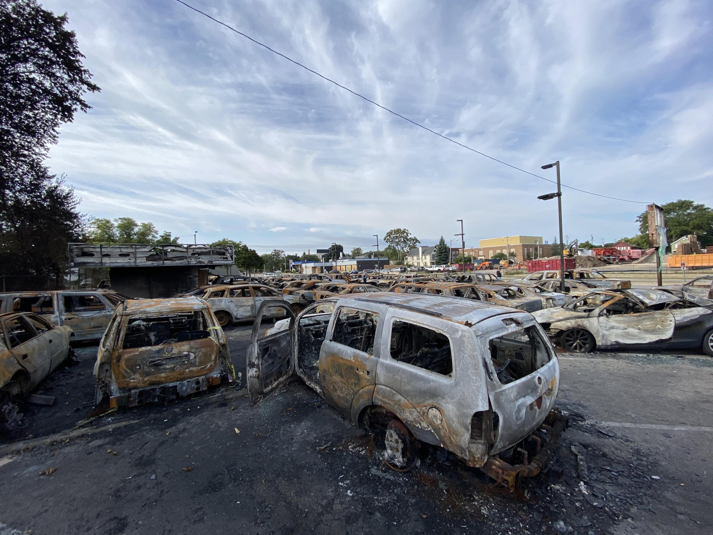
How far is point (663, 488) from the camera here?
8.52 feet

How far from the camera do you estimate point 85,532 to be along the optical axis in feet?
7.34

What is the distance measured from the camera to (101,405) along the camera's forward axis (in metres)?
4.10

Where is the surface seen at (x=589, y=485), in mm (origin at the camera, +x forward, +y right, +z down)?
(2643, 2019, 1891)

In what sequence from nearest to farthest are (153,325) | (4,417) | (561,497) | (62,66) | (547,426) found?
(561,497) → (547,426) → (4,417) → (153,325) → (62,66)

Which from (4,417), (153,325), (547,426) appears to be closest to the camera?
(547,426)

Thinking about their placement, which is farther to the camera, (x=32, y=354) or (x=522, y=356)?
(x=32, y=354)

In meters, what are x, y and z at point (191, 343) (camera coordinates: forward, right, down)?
(4.24, -2.30, 1.06)

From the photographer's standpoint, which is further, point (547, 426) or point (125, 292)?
point (125, 292)

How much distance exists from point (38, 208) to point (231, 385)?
2063cm

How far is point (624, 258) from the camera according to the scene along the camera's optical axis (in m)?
46.3

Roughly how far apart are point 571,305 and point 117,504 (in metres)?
8.48

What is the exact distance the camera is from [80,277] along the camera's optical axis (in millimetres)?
22250

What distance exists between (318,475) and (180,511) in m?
1.13

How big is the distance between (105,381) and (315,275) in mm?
19060

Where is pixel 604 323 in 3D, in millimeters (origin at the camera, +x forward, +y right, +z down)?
(6309, 5138, 1157)

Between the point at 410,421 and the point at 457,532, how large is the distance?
77cm

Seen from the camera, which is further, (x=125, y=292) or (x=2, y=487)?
(x=125, y=292)

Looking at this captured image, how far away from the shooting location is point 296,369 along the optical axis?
4445mm

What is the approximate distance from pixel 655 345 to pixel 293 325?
6.97 meters

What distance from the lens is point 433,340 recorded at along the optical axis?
396 centimetres

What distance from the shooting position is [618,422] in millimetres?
3678

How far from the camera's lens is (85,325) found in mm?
7438
